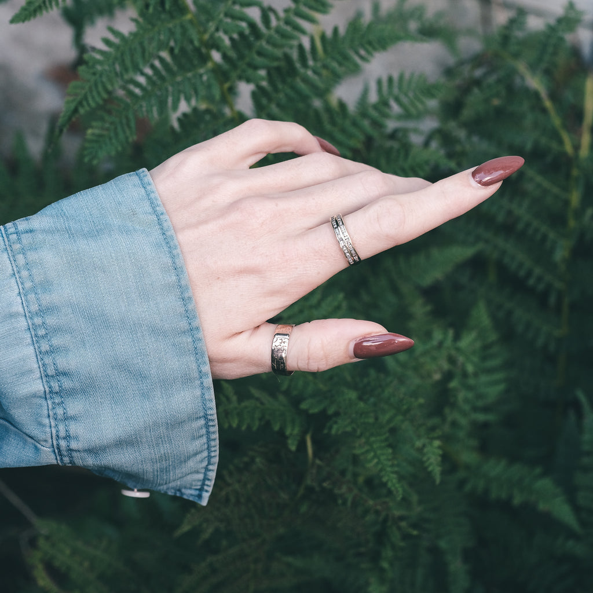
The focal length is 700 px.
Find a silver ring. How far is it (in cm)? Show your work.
Pixel: (344, 240)
Edge pixels: (334, 216), (354, 264)
Apparent size = sqrt((354 - 334)^2 + (264 - 216)^2) = 52 px
Actual size ≈ 2.1 cm
Distance from the camera = focal length * actual size / apparent size = 700 * 2.1 / 52 = 28.3 cm
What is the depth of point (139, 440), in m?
0.277
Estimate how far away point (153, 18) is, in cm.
34.0
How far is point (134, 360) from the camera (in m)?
0.272
